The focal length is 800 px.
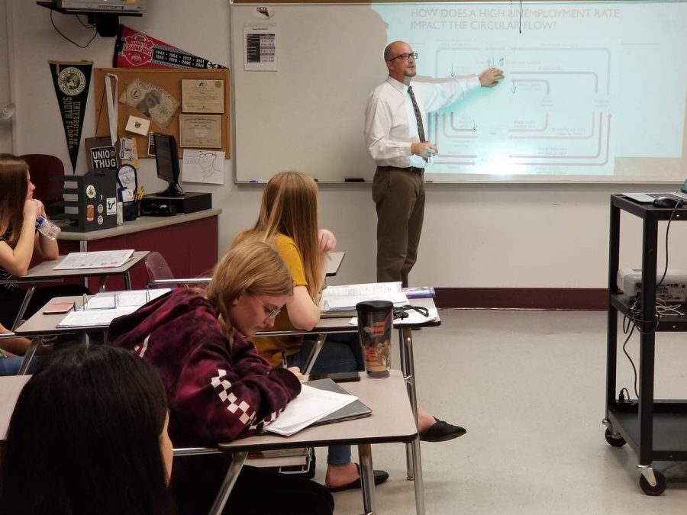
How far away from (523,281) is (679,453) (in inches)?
110

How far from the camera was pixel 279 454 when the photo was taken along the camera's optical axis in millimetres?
1961

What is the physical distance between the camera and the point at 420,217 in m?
5.11

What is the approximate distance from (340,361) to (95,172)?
2019mm

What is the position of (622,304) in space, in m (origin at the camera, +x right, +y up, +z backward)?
(1.02, -0.17, -2.91)

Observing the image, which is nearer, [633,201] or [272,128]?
[633,201]

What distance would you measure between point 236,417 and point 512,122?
4.04m

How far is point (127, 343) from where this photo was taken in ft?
5.65

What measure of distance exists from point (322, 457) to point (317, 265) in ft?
2.95

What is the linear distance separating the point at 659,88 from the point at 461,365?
2.38 meters

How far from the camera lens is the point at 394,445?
10.4 feet

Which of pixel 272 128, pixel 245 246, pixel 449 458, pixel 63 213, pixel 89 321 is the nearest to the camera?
pixel 245 246

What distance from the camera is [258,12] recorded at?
525cm

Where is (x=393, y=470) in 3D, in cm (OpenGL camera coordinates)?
(18, -79, -295)

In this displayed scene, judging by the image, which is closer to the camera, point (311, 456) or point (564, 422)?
point (311, 456)

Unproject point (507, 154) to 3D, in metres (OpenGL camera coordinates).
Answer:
(1.08, 0.68, -5.29)

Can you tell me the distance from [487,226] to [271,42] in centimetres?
190

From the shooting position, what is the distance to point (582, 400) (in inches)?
144

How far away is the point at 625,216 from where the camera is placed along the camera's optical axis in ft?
17.1

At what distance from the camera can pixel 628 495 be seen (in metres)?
2.74

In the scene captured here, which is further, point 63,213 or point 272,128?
point 272,128

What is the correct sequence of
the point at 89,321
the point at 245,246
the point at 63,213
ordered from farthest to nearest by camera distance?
1. the point at 63,213
2. the point at 89,321
3. the point at 245,246

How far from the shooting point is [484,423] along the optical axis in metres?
3.40
